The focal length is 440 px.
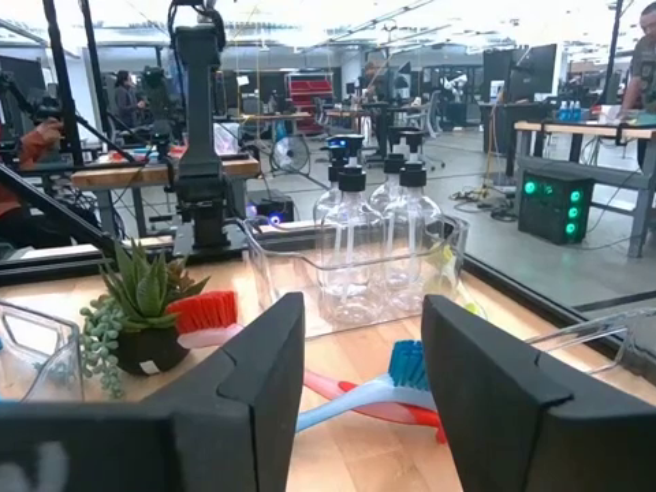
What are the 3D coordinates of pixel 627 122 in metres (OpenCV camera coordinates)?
(1.933, -0.797, 2.880)

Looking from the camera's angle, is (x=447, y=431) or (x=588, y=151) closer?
(x=447, y=431)

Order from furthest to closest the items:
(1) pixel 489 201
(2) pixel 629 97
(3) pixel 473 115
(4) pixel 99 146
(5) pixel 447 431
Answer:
(3) pixel 473 115
(1) pixel 489 201
(2) pixel 629 97
(4) pixel 99 146
(5) pixel 447 431

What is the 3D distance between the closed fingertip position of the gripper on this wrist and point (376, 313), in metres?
0.427

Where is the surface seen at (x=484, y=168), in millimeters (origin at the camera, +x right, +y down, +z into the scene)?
(1747, -864, 4998)

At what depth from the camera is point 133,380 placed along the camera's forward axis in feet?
1.404

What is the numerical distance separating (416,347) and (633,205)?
368.8 centimetres

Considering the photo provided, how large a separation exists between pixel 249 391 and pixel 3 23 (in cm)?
490.7

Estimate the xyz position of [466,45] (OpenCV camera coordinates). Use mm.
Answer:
(1524, -2204, 4895)

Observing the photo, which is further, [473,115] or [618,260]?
[473,115]

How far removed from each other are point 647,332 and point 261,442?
0.491m

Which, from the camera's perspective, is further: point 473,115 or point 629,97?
point 473,115

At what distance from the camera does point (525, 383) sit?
65mm

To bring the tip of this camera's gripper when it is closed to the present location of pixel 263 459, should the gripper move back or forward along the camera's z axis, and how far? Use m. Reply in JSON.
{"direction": "back", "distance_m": 0.043}

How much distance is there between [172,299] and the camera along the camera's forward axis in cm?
41.7

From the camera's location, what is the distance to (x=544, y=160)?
3559mm

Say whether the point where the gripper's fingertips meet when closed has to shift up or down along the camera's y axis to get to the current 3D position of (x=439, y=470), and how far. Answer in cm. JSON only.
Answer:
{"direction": "down", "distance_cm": 14.1}

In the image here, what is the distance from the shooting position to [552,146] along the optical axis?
3684 millimetres

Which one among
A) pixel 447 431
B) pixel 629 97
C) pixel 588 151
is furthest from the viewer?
pixel 588 151

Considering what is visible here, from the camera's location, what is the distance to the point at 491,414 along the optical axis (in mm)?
72

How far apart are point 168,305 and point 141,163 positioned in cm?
219.0

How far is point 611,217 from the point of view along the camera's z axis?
3667 millimetres

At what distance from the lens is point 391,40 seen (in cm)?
499.7

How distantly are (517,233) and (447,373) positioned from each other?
3.926m

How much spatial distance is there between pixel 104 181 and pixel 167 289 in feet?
6.539

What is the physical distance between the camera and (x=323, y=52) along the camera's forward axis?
497.1cm

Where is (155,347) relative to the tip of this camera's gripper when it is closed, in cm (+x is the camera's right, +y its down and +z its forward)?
(-17.1, 7.8, 30.5)
